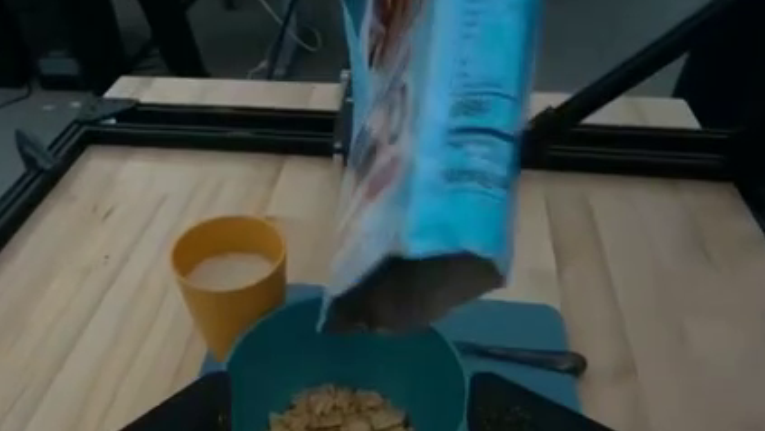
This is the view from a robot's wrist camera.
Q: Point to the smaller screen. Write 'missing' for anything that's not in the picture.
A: missing
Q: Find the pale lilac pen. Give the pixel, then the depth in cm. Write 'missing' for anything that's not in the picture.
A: missing
